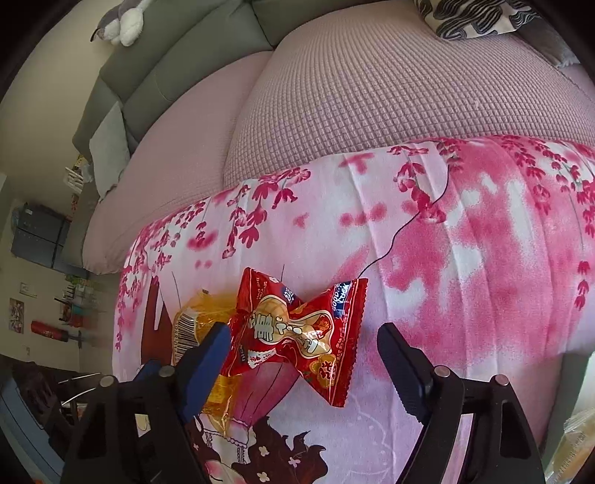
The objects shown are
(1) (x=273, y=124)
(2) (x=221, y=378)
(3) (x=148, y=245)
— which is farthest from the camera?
(3) (x=148, y=245)

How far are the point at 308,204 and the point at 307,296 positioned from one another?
0.07 m

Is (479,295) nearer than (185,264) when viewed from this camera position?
Yes

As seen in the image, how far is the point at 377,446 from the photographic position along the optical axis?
0.337 feet

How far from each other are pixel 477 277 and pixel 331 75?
25.5 centimetres

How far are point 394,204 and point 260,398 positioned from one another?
16.9 cm

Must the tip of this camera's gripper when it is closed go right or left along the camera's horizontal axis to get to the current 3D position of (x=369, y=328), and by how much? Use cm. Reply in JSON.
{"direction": "right", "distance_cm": 3.9}

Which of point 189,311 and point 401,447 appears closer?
point 401,447

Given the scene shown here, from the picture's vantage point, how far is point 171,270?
0.24 m

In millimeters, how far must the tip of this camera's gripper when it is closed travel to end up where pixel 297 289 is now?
34

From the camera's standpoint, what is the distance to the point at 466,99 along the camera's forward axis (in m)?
0.12

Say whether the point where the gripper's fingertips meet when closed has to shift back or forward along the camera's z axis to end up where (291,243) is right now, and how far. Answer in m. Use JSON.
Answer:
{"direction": "forward", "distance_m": 0.039}

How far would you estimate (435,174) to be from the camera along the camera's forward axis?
0.13m

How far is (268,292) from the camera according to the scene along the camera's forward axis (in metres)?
0.13

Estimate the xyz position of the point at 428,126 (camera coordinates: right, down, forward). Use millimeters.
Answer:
(106, -115, 145)

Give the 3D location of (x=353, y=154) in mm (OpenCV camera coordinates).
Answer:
(42, -88, 168)

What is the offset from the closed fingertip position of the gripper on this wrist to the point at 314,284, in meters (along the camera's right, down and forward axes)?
(0.007, -0.022, 0.023)

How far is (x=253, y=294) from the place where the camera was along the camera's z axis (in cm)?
13.6

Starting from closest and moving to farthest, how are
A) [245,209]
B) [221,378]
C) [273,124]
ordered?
[221,378], [245,209], [273,124]

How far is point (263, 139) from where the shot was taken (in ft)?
0.78

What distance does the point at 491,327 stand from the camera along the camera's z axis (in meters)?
0.09

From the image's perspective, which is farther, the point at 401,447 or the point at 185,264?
the point at 185,264

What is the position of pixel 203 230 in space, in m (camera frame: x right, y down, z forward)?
(-0.107, -0.035, 0.232)

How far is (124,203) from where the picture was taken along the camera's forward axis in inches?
20.19

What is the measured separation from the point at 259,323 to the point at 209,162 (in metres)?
0.32

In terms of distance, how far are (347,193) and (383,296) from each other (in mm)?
77

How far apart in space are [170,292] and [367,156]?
9.40 inches
